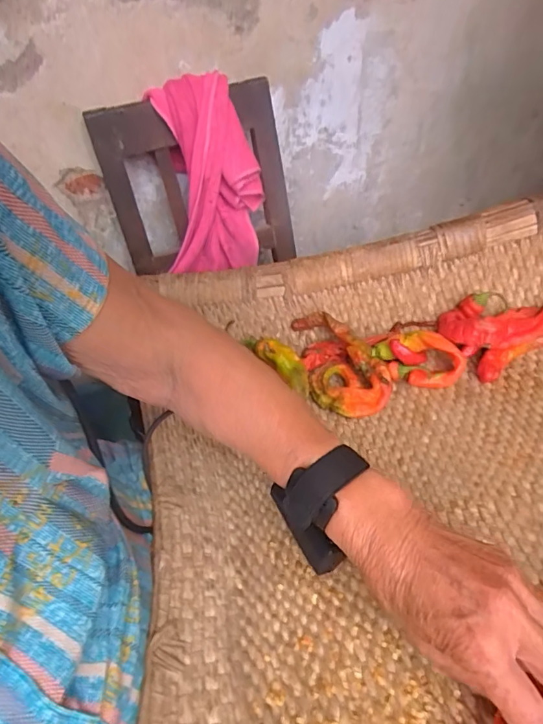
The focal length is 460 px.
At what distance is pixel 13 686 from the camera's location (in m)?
0.231

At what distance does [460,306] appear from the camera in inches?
19.72

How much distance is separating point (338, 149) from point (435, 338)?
0.538 m

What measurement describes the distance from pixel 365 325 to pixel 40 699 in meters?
0.430

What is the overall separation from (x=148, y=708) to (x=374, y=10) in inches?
37.36

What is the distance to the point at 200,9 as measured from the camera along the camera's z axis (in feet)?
2.015

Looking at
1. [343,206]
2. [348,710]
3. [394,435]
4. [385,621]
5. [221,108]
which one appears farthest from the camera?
[343,206]

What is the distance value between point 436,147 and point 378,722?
0.990 meters

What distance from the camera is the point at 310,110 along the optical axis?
2.603 feet

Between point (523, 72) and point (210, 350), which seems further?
point (523, 72)

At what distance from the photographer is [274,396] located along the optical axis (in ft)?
1.033

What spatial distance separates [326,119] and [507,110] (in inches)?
20.56

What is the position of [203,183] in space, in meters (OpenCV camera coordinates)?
(-0.092, -0.240, 0.617)

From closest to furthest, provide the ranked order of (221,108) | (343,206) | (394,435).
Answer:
(394,435) → (221,108) → (343,206)

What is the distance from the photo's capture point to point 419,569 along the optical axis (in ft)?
0.838

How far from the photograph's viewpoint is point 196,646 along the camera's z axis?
298 mm

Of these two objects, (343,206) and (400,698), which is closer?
(400,698)

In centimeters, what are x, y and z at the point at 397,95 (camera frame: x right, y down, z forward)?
(23.5, -49.8, 85.8)

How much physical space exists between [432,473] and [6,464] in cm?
32.2

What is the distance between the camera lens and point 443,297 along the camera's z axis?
528mm

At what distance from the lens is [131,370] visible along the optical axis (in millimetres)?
305

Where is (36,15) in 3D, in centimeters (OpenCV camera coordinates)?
(-26.7, -39.5, 52.2)
